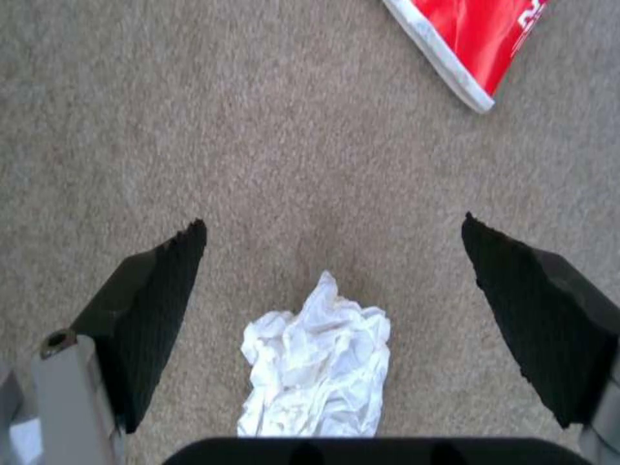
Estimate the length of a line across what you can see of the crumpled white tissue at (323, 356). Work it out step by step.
Real size ≈ 8.3 cm
Edge pixels: (241, 351), (389, 360)
Apparent size = √((389 - 241)² + (360 - 351)²) = 148 px
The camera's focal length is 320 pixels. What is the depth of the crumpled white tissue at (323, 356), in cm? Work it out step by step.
Depth = focal length · real size / apparent size = 320 · 8.3 / 148 = 17.9 cm
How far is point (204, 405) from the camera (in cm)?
18.3
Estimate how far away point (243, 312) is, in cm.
18.6
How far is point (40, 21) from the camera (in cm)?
18.3
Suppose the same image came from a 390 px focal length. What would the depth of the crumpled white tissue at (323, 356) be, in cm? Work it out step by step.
Depth = focal length · real size / apparent size = 390 · 8.3 / 148 = 21.9 cm
